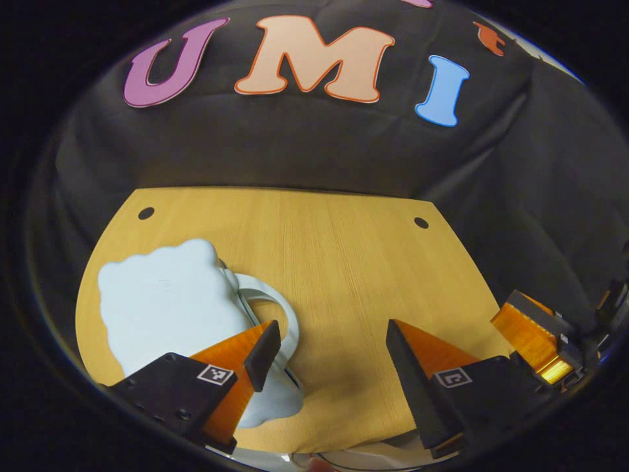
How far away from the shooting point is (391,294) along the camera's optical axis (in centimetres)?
39.4

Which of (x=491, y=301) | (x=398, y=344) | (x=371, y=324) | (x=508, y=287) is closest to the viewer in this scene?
(x=398, y=344)

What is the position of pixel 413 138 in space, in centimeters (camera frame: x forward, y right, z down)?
(48.9, 27.2, -31.9)

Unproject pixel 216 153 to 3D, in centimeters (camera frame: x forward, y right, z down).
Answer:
(47.8, -26.7, -24.9)

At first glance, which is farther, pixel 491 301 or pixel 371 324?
pixel 491 301

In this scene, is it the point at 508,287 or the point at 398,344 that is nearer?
the point at 398,344

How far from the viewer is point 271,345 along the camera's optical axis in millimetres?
121

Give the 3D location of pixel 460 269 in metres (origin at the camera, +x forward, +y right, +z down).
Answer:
(0.473, 0.403, 0.104)

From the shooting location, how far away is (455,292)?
0.414 meters

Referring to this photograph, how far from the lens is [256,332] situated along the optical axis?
0.397 ft

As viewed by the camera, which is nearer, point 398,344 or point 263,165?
point 398,344

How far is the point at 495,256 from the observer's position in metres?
0.564

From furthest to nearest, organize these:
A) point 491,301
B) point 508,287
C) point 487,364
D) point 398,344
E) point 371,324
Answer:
1. point 508,287
2. point 491,301
3. point 371,324
4. point 398,344
5. point 487,364

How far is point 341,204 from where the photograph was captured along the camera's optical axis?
0.599 metres

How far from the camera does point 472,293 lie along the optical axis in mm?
414

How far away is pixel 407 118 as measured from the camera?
1.447 ft

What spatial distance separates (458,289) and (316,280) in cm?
36.2

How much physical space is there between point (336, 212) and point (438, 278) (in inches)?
13.12

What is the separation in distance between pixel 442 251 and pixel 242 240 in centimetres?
52.9

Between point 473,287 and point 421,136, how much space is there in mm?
507

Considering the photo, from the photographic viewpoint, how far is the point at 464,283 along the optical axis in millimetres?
436

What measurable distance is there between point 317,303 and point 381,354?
0.520ft

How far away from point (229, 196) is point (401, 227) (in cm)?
50.3
